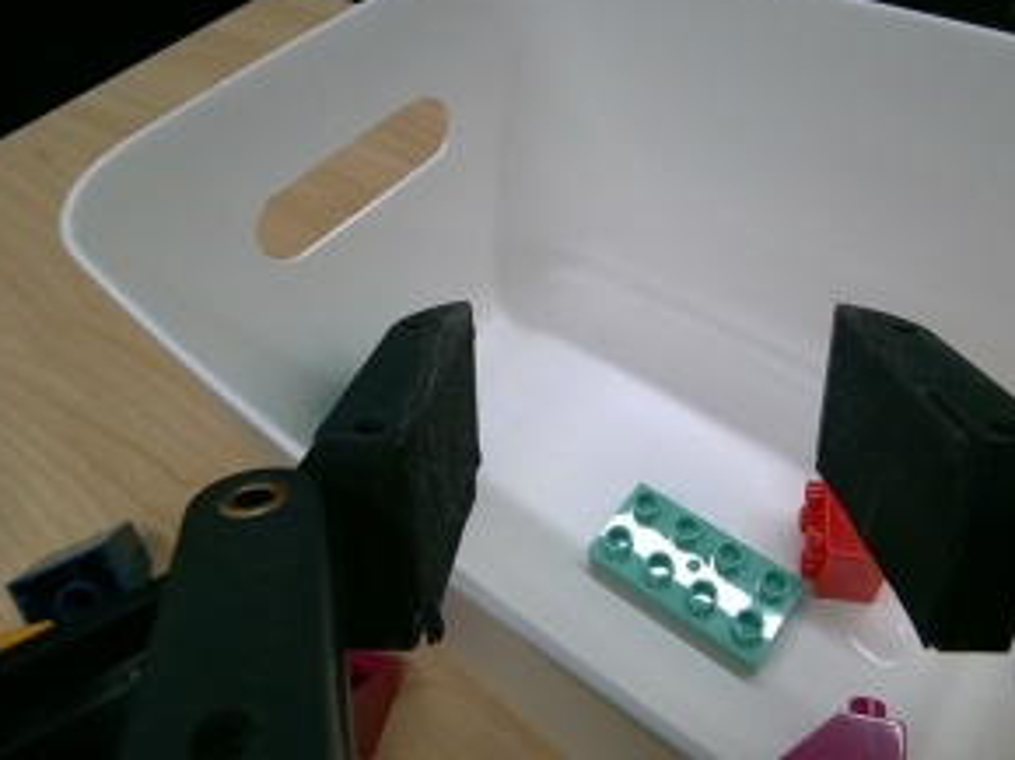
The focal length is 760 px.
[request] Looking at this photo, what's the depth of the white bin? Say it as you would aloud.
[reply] Twenty-six centimetres.
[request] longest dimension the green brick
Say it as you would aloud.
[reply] Six centimetres.
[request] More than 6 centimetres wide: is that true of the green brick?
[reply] No.
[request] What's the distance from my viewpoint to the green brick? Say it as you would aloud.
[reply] Twenty-four centimetres.
